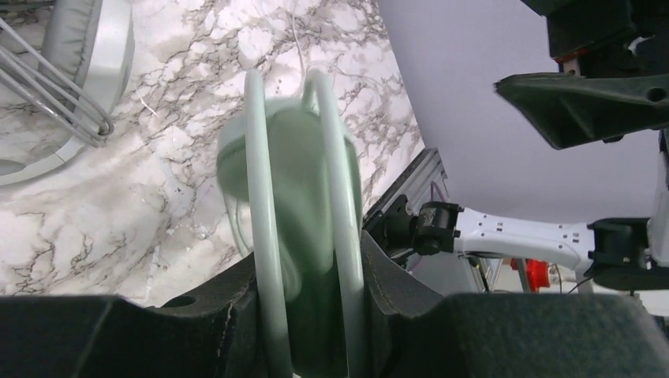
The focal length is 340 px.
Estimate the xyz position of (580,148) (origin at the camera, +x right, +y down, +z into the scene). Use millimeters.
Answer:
(503, -92, 701)

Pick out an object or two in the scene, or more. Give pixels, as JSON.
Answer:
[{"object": "band", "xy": [260, 236]}]

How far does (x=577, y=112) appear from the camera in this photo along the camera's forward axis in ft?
0.716

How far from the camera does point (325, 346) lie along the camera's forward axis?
0.303 feet

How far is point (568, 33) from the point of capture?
0.257m

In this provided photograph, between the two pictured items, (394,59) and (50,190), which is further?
(394,59)

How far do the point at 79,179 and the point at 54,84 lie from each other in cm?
10.3

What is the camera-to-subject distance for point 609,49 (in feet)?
0.783

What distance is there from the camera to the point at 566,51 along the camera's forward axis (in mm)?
257

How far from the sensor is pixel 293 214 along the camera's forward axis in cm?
9.7

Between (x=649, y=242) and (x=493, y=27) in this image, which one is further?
(x=493, y=27)

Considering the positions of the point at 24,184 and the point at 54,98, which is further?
the point at 24,184

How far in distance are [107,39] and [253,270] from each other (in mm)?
254

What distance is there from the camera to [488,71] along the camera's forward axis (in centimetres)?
71.9

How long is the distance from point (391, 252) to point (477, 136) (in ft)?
1.194

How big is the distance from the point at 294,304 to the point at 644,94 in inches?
8.94

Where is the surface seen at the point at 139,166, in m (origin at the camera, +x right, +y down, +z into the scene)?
(-0.205, -0.027, 0.350)

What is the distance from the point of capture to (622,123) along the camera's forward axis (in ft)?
0.704
